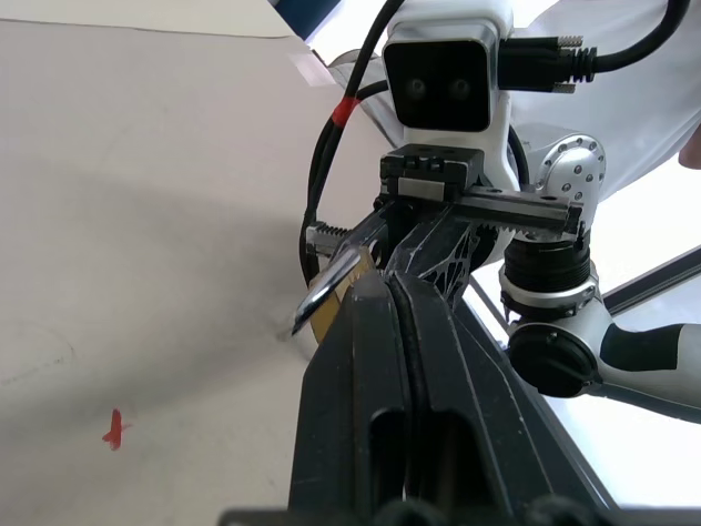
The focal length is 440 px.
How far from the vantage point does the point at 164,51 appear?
348mm

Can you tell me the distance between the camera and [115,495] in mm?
158

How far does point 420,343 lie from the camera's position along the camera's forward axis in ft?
0.221

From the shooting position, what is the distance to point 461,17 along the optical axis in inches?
5.77

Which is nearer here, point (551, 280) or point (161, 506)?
point (161, 506)

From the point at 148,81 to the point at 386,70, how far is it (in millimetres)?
224

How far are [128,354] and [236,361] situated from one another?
5.6cm

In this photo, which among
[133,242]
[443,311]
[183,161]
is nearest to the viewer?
[443,311]

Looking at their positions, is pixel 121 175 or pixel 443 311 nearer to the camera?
pixel 443 311

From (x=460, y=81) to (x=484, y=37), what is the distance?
0.016m

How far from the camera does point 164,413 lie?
0.188 meters

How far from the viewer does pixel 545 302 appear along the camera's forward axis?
310mm

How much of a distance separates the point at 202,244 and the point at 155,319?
63mm

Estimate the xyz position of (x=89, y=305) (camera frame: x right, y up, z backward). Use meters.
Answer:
(-0.115, -0.019, -0.191)

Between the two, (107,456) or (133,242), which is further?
(133,242)

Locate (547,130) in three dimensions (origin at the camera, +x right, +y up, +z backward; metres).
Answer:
(0.116, 0.078, -0.257)

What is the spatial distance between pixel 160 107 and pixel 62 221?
0.136m

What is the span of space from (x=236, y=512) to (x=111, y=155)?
248 millimetres

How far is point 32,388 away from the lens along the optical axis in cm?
15.8

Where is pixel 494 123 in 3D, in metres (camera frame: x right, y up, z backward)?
(0.054, 0.053, -0.165)

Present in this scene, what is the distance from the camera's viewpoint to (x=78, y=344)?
17.9 cm

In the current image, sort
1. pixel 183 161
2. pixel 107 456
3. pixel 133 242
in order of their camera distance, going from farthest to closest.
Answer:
pixel 183 161
pixel 133 242
pixel 107 456

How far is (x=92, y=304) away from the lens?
0.192 meters
